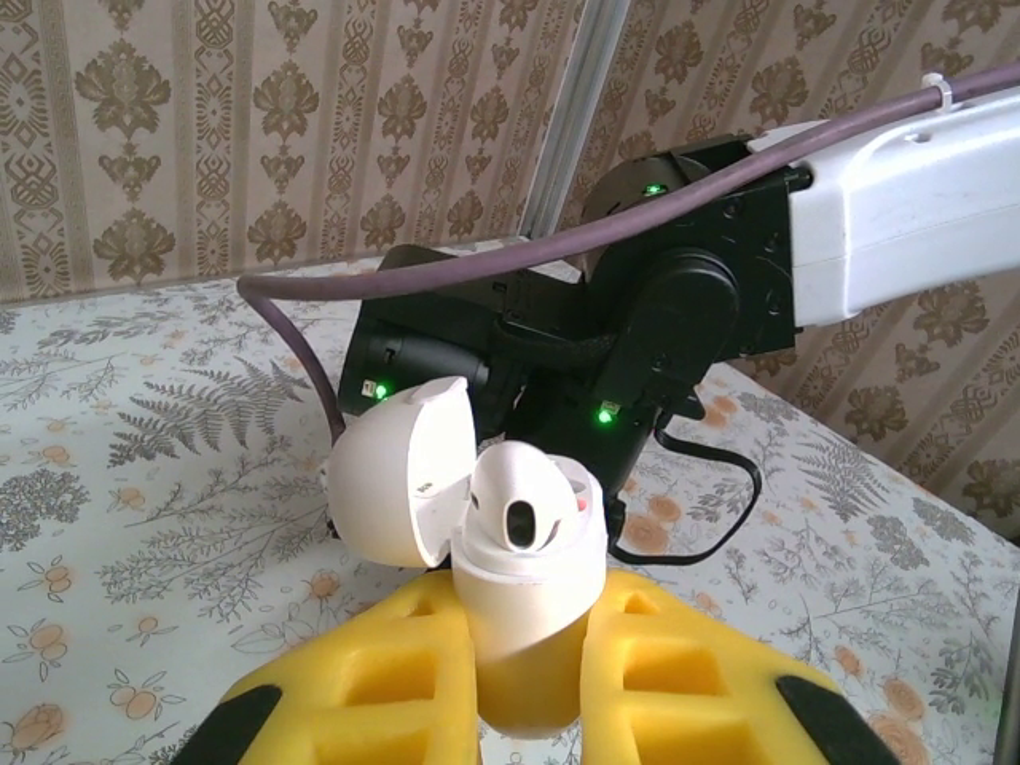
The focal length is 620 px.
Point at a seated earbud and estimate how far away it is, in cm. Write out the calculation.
Position in the image: (520, 507)
Edge pixels: (477, 462), (555, 534)
Size in the image = sqrt((555 - 477)^2 + (534 - 462)^2) = 106 px
True size: about 1.4 cm
Depth = focal length * true size / size in the image = 620 * 1.4 / 106 = 8.2 cm
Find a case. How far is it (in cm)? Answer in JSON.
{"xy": [528, 598], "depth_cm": 7.4}
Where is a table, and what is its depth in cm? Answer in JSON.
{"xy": [144, 478], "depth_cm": 39.1}
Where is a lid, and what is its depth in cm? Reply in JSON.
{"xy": [399, 494], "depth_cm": 7.4}
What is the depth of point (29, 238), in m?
0.505
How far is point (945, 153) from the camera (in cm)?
18.2
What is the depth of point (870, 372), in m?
0.718
